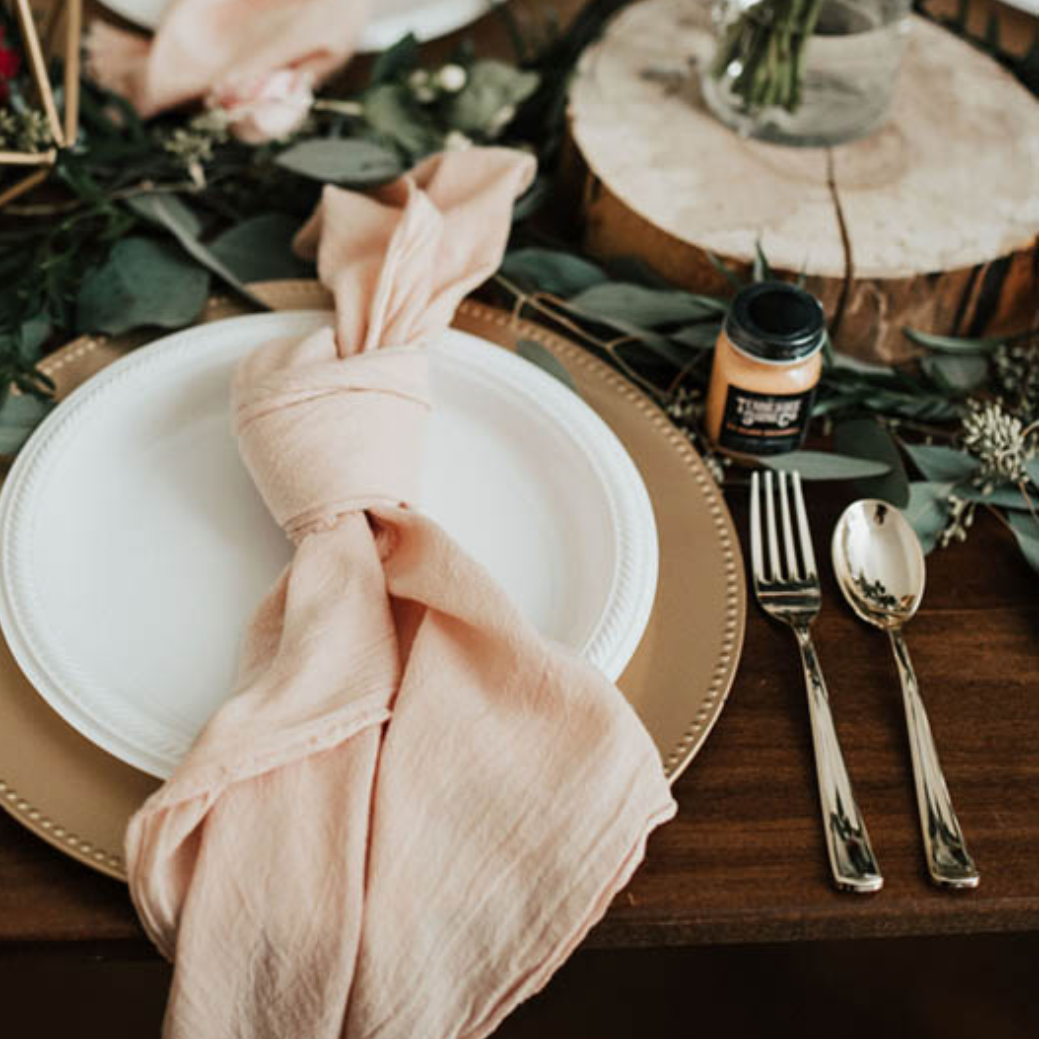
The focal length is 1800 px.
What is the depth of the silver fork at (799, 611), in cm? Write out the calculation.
Opposite edges: (762, 468), (851, 893)
Real size across the line of sight: about 22.1 cm
Size in pixels = sqrt((851 - 762)^2 + (893 - 468)^2) = 434 px
Distance = focal length * real size / size in pixels = 1800 * 22.1 / 434 = 91.7 cm
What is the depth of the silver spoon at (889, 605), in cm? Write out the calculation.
Opposite edges: (866, 498), (945, 891)
Real size across the line of sight: about 20.6 cm
Size in pixels = sqrt((945 - 866)^2 + (891 - 498)^2) = 401 px
Distance = focal length * real size / size in pixels = 1800 * 20.6 / 401 = 92.5 cm
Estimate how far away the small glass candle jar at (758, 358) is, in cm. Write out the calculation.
Opposite edges: (779, 281), (752, 459)
Real size across the line of sight: about 9.5 cm
Size in pixels = sqrt((779 - 752)^2 + (459 - 281)^2) = 180 px
Distance = focal length * real size / size in pixels = 1800 * 9.5 / 180 = 95.0 cm
